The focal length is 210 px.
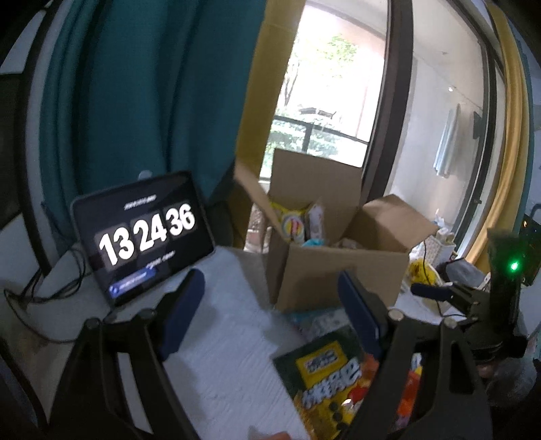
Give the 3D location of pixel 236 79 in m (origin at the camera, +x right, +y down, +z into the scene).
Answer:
(-0.048, -0.203, 0.253)

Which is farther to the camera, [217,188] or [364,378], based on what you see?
[217,188]

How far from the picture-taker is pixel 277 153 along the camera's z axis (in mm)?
452

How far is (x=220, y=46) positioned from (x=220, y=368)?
432mm

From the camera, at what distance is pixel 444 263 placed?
1.397 ft

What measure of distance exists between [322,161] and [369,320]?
0.442 metres

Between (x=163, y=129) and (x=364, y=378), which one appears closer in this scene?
(x=364, y=378)

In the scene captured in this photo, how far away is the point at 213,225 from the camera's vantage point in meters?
0.435

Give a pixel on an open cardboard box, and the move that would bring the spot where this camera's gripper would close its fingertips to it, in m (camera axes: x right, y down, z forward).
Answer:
[315,276], offset (0.066, 0.049, 0.152)

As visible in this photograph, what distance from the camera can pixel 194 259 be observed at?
36.0cm

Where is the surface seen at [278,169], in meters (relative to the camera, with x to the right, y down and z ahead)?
(0.020, -0.108, 0.453)

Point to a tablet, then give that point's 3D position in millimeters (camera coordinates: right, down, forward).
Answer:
(141,237), at (-201, 30, 282)

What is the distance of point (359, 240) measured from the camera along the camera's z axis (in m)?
0.506

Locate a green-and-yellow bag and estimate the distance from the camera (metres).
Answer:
(324, 372), 0.194 metres

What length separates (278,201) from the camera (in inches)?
18.58

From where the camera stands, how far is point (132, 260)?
10.31 inches

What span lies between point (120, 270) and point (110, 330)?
0.241 m

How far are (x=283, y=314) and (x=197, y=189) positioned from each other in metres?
0.275

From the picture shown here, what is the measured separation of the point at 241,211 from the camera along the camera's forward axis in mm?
473

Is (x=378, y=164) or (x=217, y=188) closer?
(x=217, y=188)
